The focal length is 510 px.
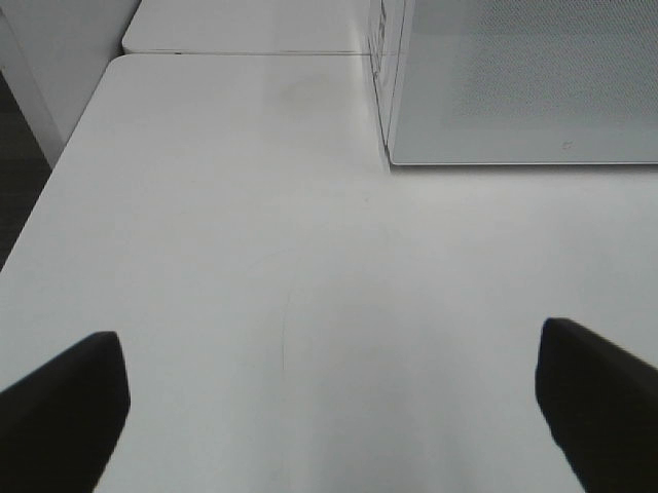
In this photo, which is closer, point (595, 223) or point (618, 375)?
point (618, 375)

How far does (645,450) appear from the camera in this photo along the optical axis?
0.276 feet

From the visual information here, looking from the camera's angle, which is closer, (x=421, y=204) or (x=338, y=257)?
(x=338, y=257)

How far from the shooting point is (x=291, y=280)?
447 mm

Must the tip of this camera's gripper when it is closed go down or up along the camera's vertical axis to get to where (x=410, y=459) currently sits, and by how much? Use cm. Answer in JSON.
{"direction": "down", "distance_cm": 12.8}

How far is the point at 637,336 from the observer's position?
41.5 cm

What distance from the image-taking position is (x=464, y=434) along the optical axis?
0.359 meters

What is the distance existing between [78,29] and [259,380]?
1.533 feet

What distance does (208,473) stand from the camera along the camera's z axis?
34.0cm

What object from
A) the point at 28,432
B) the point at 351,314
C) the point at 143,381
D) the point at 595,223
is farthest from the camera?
the point at 595,223

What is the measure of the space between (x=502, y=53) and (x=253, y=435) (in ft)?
1.204

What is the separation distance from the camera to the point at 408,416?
368 millimetres

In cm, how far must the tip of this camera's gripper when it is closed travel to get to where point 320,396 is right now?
27.3

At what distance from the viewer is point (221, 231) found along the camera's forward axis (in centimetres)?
48.4

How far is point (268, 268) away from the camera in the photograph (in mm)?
455

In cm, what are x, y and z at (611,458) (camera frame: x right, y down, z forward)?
(5.2, 4.3, 9.4)

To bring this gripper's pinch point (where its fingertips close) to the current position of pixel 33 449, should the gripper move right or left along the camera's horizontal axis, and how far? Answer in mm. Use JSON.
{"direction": "left", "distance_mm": 49}

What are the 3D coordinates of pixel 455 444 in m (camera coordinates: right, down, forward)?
(0.089, 0.153, 0.355)

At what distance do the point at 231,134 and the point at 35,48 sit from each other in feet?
0.676

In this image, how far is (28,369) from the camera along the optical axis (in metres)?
0.388

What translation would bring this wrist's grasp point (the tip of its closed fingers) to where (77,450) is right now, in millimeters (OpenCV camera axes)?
(-48, 12, -22)

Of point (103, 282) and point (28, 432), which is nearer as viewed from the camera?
point (28, 432)

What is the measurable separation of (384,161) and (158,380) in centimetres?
31.6

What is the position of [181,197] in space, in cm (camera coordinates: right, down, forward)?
(-14.7, -2.7, 51.4)

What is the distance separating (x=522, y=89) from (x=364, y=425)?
0.324 metres

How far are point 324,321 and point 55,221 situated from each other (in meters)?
0.280

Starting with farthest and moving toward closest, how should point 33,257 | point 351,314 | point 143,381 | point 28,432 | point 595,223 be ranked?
1. point 595,223
2. point 33,257
3. point 351,314
4. point 143,381
5. point 28,432
